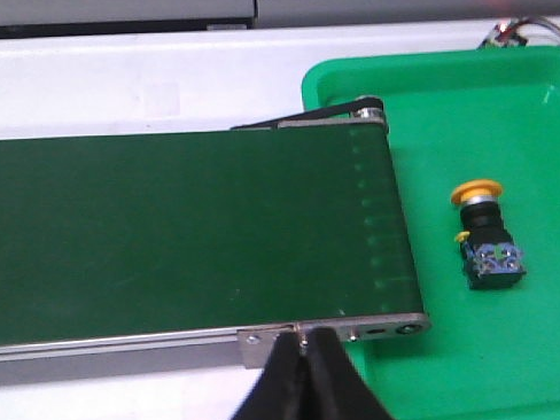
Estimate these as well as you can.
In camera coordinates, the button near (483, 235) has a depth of 399mm.
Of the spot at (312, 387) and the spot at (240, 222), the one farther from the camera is the spot at (240, 222).
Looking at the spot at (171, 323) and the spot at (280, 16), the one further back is the spot at (280, 16).
